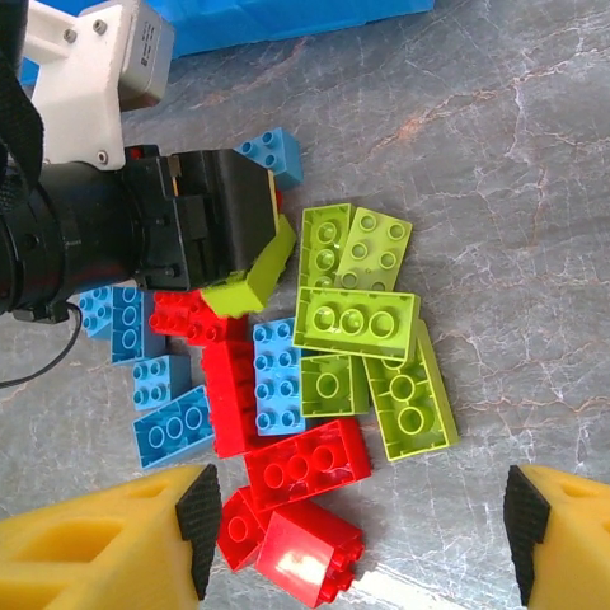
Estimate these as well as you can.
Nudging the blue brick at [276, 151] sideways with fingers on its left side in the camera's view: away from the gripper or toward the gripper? toward the gripper
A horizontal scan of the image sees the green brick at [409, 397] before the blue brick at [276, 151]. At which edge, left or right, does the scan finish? left
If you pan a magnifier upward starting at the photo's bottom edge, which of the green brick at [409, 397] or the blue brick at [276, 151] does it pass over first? the green brick
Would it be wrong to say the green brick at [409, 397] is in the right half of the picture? no
